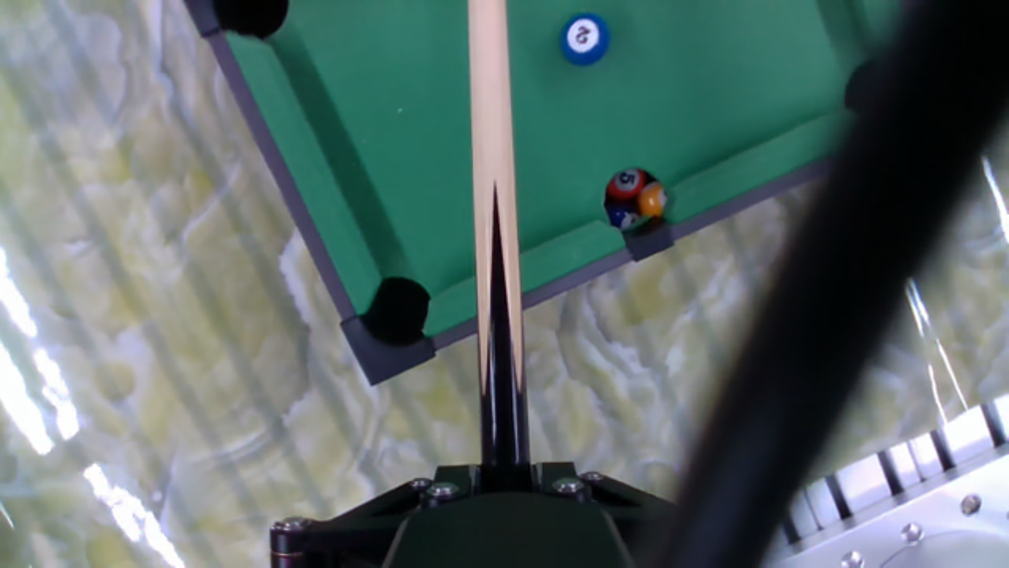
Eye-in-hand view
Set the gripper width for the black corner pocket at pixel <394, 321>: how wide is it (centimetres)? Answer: I'd put it at 3.0 cm.
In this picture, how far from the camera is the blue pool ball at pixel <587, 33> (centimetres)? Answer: Depth: 36.0 cm.
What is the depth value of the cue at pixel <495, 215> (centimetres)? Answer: About 17.2 cm.
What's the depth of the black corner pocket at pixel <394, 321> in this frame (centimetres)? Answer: About 38.9 cm.
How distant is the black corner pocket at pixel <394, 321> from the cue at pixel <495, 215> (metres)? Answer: Best guess: 0.228 m.
